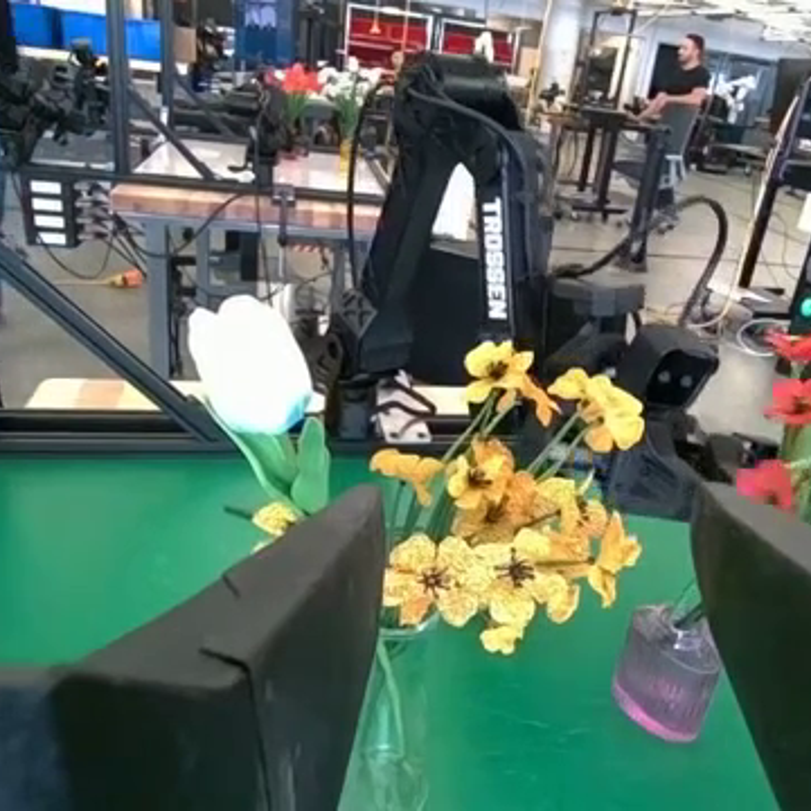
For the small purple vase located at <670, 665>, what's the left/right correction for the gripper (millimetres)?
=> right by 125mm
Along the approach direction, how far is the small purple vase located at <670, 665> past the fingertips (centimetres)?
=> approximately 29.7cm
